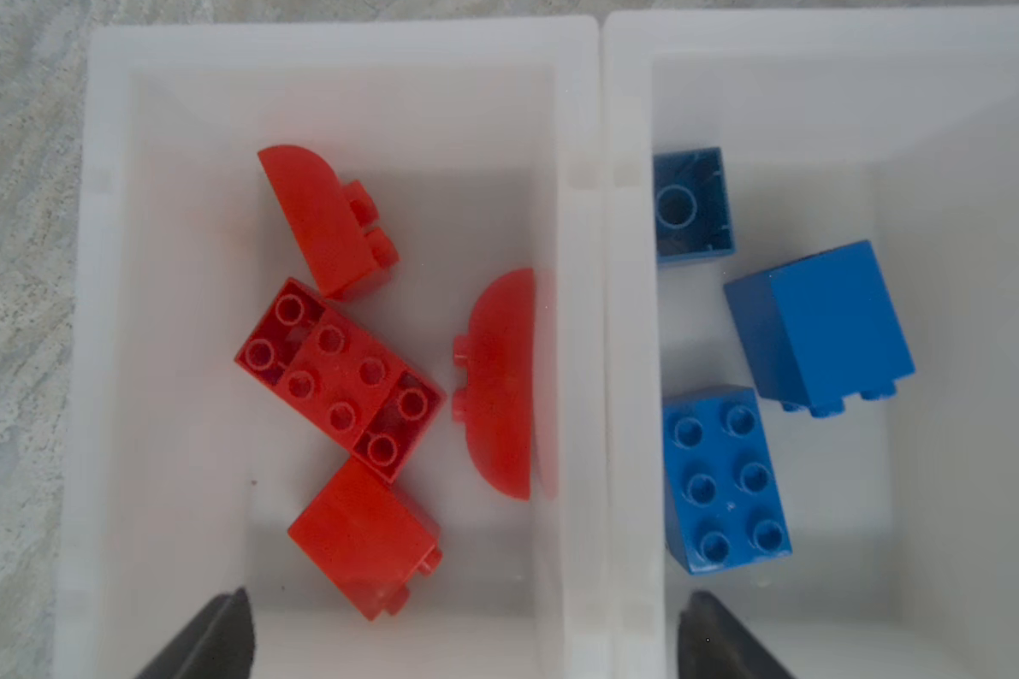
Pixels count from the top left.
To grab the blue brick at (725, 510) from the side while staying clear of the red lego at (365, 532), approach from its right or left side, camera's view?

right

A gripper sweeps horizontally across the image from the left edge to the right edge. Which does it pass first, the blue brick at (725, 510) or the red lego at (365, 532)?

the red lego

